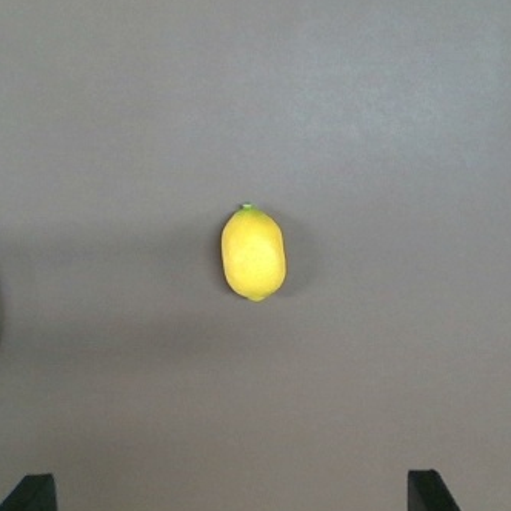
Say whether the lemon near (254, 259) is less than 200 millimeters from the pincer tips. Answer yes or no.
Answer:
No.
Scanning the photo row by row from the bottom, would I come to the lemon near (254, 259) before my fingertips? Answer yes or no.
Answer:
No.
